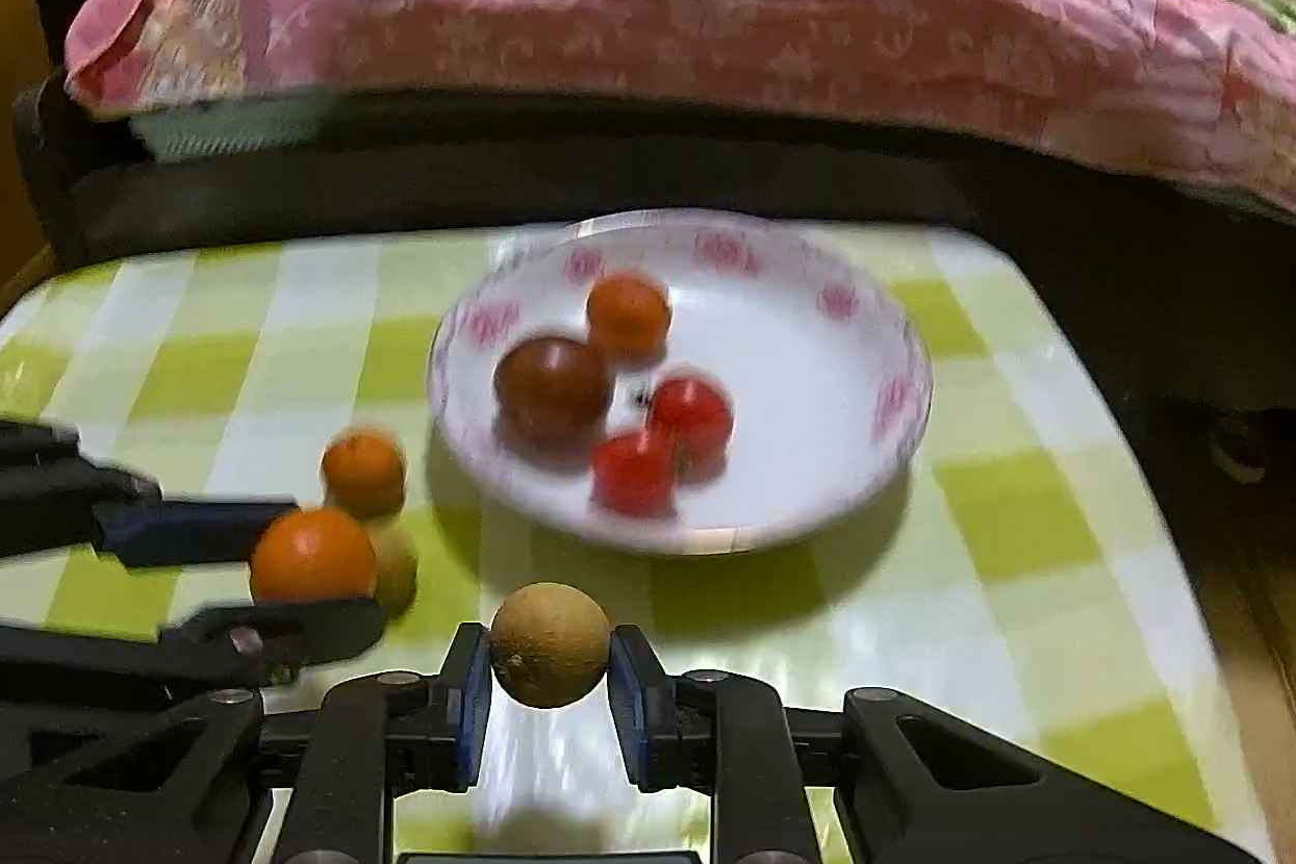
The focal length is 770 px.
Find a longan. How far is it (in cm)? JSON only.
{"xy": [552, 641], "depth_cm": 14.1}
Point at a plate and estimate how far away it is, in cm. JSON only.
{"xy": [881, 452], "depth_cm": 23.9}
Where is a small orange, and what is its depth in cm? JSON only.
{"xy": [365, 467], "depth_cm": 26.4}
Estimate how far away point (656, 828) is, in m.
0.189
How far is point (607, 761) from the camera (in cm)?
20.4
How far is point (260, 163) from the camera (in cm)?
38.4
